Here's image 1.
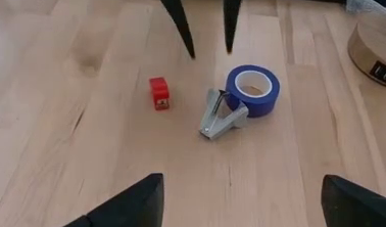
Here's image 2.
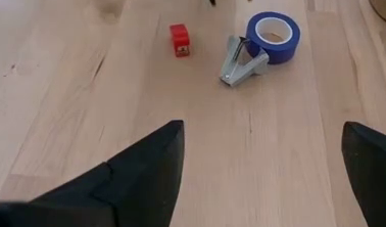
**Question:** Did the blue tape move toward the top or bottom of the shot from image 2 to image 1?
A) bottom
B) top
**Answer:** A)

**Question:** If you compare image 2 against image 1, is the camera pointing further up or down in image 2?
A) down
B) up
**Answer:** A)

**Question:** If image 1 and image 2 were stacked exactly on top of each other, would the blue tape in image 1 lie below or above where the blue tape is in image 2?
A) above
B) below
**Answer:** B)

